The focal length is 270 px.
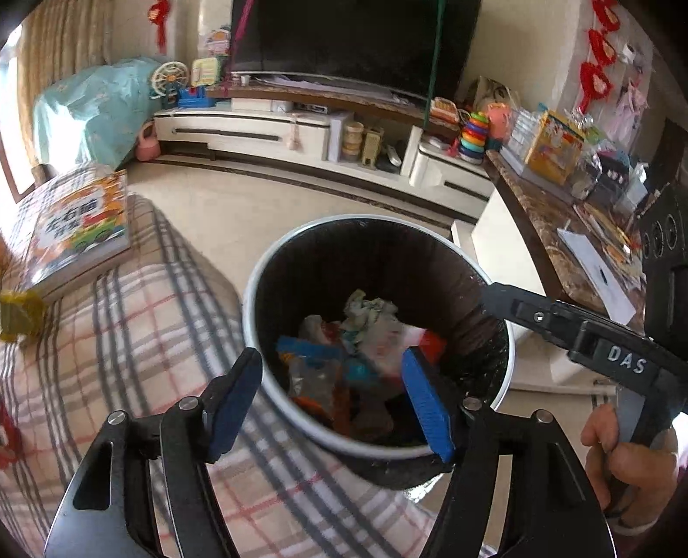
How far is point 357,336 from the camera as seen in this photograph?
280 mm

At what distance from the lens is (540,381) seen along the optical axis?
23.57 inches

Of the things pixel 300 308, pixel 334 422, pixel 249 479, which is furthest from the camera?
pixel 300 308

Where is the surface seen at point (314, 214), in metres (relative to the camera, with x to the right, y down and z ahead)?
(-0.121, -0.271, 1.099)

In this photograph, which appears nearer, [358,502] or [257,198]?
[358,502]

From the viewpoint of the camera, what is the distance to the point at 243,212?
1058 mm

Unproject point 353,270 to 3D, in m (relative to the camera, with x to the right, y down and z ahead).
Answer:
(0.009, -0.009, 0.270)

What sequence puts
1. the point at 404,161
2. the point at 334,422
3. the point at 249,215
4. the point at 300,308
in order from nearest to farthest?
1. the point at 334,422
2. the point at 300,308
3. the point at 249,215
4. the point at 404,161

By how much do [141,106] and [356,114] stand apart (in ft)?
4.248

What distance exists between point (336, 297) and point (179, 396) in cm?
19.0

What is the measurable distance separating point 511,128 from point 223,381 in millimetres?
1027

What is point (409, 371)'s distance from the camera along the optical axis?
0.347 ft

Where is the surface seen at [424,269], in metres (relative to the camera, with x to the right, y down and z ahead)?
(0.080, -0.010, 0.261)

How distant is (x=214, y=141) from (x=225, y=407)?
154.8 cm

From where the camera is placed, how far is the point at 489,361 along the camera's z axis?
0.182m

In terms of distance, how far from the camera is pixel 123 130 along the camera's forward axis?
3.208 feet

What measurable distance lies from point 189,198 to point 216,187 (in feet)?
0.463

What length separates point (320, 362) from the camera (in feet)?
0.583

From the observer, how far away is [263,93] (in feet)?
3.321

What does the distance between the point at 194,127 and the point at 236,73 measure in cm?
38.6

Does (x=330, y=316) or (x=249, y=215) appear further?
(x=249, y=215)

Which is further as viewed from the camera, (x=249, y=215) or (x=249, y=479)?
(x=249, y=215)

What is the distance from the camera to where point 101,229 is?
184 mm
